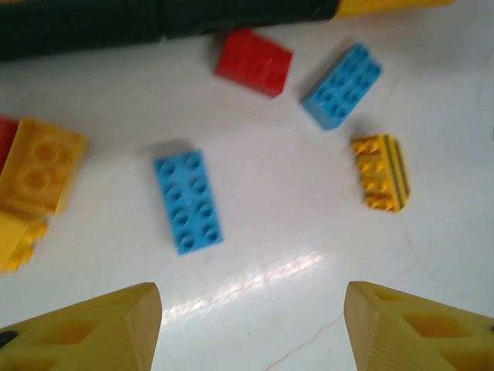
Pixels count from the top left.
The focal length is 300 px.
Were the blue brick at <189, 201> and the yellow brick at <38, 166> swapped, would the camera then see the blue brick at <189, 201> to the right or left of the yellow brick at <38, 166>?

left

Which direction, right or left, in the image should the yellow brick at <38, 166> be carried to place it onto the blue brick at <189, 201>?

right

